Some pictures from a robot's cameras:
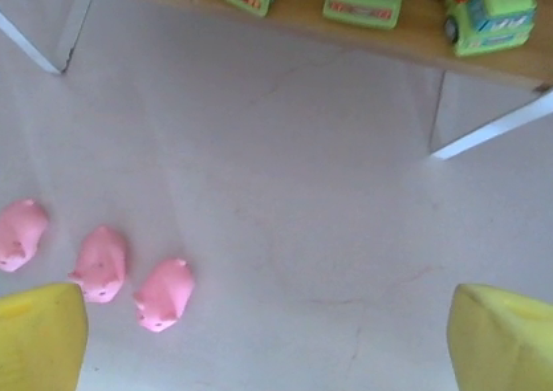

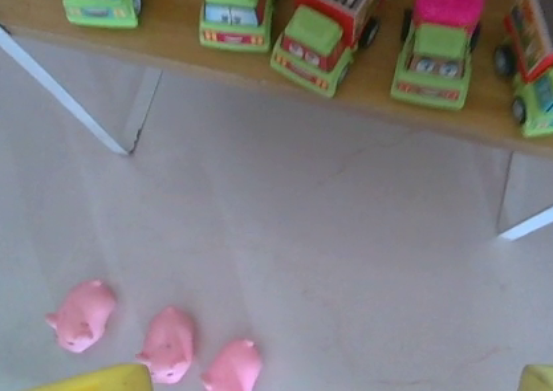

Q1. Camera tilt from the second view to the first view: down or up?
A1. down

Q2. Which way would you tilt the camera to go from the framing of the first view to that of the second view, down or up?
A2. up

